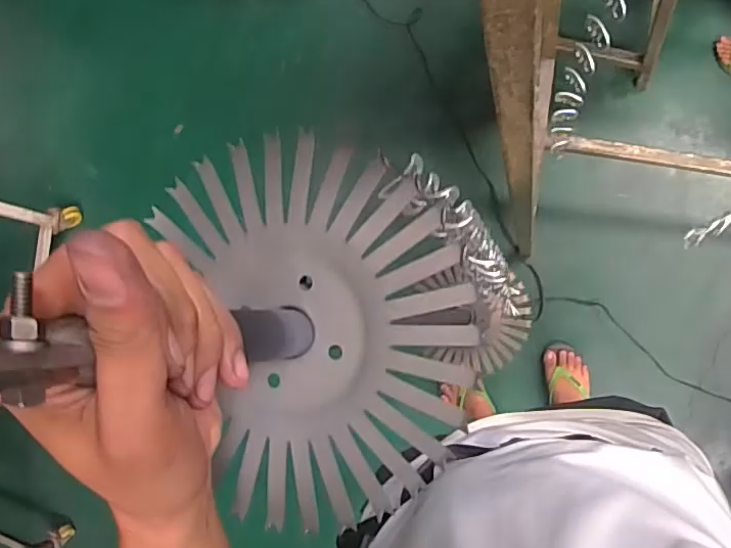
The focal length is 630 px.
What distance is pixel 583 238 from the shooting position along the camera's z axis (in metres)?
1.463

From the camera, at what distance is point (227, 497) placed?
331 mm

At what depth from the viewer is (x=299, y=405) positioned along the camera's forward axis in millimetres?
330

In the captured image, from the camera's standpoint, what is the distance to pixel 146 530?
0.215 meters

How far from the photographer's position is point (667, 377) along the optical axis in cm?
137.2

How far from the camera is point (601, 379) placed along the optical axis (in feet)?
4.657

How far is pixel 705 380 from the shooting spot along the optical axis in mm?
1354

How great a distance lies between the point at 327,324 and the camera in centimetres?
33.2

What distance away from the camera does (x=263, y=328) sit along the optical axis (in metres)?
0.341
